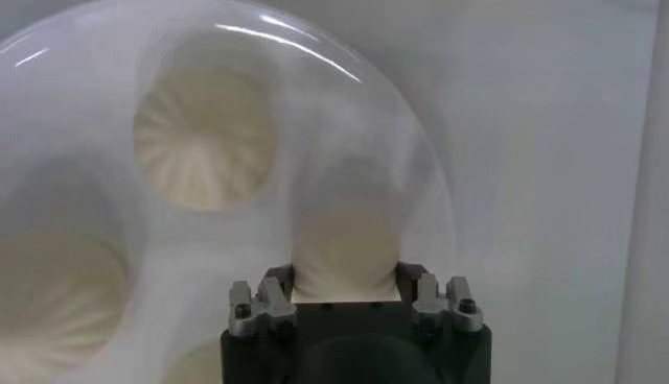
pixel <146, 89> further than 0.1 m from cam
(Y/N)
Y
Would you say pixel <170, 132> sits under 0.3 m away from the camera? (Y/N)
Y
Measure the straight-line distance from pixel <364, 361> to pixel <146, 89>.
0.189 m
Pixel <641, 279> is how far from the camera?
0.311 m
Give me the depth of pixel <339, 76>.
0.219 m
